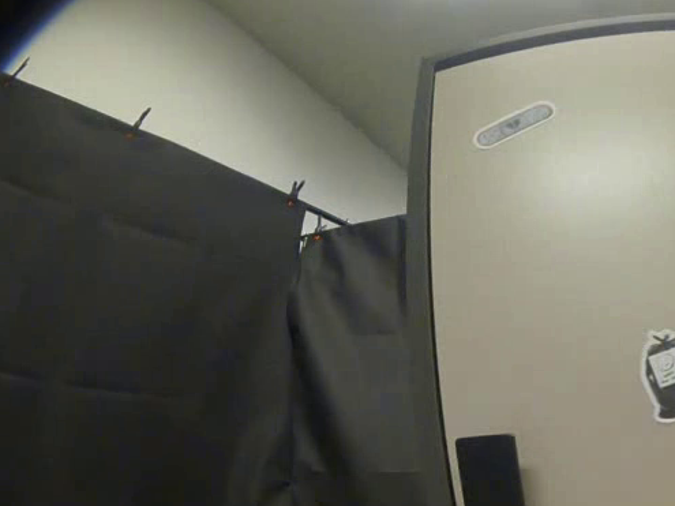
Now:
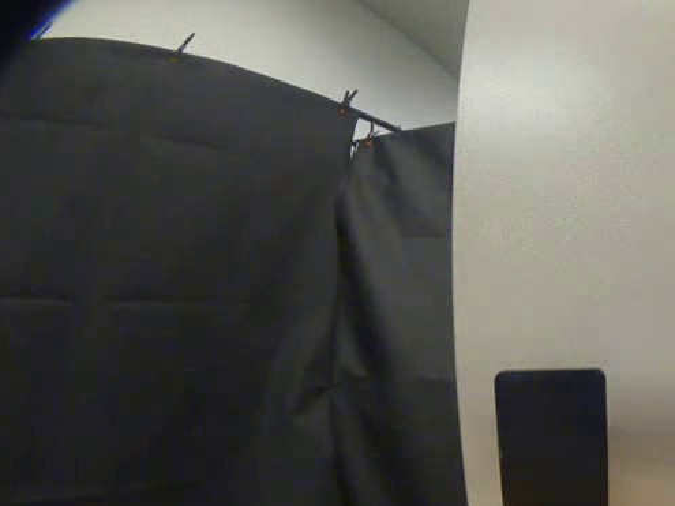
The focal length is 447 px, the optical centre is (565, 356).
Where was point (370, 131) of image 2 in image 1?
[317, 225]
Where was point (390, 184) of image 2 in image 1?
[339, 281]
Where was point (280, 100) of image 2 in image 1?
[233, 194]
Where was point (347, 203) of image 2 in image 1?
[297, 300]
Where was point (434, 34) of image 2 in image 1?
[378, 121]
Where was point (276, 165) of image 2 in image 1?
[230, 260]
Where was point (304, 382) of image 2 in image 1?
[265, 475]
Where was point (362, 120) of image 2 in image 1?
[309, 213]
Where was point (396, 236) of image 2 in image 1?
[345, 332]
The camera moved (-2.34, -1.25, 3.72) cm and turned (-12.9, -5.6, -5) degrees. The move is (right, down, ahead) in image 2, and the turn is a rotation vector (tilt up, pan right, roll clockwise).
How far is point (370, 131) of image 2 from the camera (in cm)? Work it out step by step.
Match in image 1: (317, 225)
Lens distortion: too large to triangulate
Depth ≈ 110.9 cm
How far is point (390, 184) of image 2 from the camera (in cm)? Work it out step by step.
Match in image 1: (339, 281)
Lens distortion: too large to triangulate
Depth ≈ 103.7 cm
